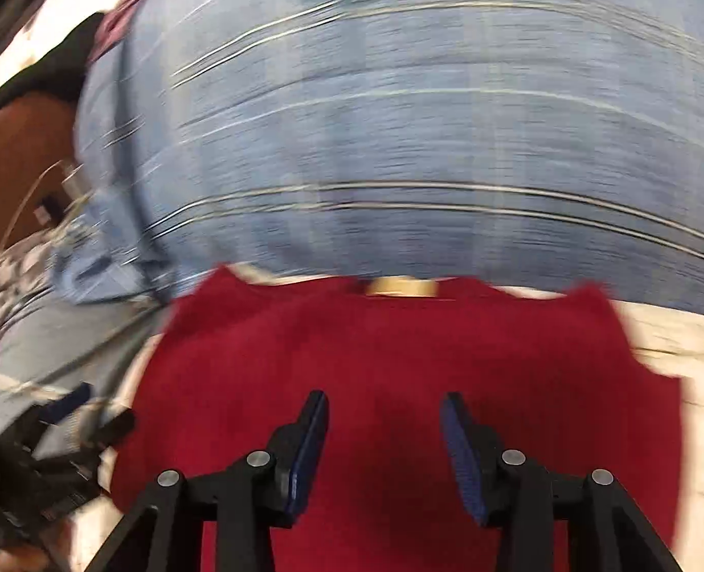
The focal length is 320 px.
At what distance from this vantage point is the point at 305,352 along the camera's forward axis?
197mm

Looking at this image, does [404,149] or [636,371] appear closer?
[636,371]

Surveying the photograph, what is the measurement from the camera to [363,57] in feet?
0.60

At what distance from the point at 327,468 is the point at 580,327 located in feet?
0.58

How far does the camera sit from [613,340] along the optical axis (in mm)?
146

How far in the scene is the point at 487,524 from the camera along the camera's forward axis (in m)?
0.06

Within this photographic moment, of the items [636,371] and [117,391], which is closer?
[636,371]

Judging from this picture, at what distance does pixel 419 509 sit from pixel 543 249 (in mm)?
185

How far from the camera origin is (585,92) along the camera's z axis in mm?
130

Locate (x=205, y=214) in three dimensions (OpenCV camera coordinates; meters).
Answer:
(-0.149, -0.075, 0.288)

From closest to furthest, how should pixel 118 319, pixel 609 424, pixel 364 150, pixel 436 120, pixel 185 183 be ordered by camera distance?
pixel 609 424
pixel 436 120
pixel 364 150
pixel 185 183
pixel 118 319

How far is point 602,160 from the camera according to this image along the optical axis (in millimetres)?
144

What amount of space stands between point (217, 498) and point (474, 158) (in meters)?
0.22

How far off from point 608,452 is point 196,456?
23.5 centimetres

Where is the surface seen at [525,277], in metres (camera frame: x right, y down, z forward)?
(0.129, -0.009, 0.210)

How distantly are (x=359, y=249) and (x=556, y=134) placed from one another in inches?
6.79

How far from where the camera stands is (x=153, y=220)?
1.103ft

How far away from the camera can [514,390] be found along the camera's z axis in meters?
0.14

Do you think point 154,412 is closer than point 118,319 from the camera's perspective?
Yes

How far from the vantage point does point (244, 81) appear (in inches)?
8.62

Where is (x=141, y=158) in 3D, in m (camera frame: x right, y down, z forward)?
(-0.273, -0.170, 0.313)

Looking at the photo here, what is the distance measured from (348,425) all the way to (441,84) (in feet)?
0.72

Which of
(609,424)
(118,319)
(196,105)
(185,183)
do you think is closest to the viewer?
(609,424)
